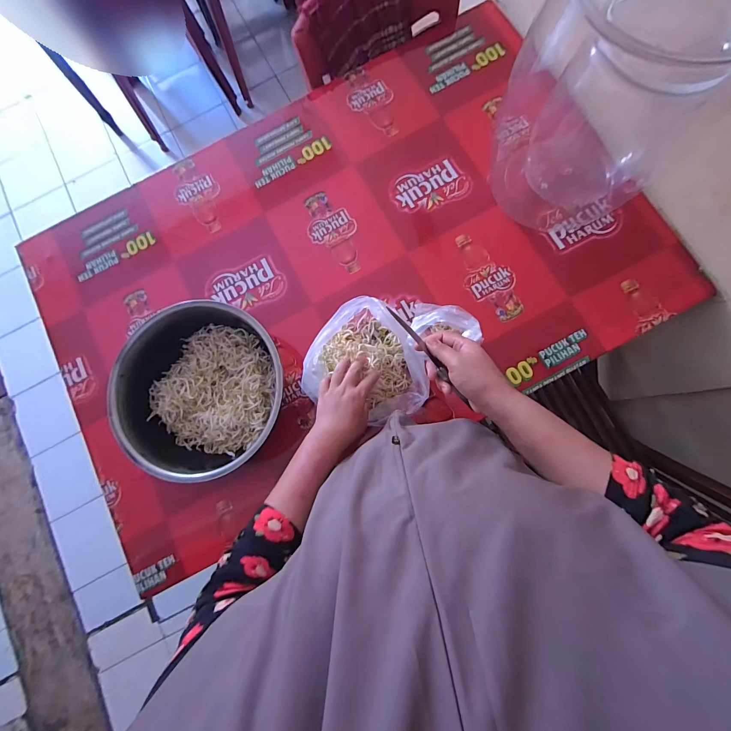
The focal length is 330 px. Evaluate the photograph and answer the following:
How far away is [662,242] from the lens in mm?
633

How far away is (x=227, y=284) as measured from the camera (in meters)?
0.689

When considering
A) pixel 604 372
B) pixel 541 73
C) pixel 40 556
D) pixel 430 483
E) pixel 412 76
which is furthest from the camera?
pixel 40 556

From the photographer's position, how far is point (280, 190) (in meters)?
0.716

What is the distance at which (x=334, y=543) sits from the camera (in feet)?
0.830

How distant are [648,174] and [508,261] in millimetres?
298

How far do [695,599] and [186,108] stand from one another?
7.509 feet

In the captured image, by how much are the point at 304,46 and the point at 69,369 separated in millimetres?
844

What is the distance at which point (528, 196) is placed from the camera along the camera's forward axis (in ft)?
2.163

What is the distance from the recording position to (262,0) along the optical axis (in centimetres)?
168.7

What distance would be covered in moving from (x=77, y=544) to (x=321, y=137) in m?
1.802

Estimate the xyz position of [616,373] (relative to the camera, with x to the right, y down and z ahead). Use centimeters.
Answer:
(72.5, 2.4, 95.0)

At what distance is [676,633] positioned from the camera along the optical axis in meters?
0.158

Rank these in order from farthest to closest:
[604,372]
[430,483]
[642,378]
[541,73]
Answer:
[604,372] > [642,378] > [541,73] > [430,483]

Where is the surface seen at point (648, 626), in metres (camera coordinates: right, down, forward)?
(0.141, 0.130, 0.164)

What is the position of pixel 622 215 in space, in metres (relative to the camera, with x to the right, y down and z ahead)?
(0.501, -0.292, 0.641)

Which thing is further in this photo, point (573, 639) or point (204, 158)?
point (204, 158)

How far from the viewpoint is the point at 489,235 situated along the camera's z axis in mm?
662

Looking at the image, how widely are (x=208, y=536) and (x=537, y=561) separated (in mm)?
635

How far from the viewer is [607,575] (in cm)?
19.2

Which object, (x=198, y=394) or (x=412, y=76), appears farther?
(x=412, y=76)

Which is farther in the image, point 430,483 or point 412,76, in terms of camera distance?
point 412,76

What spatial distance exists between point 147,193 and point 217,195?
0.163 metres
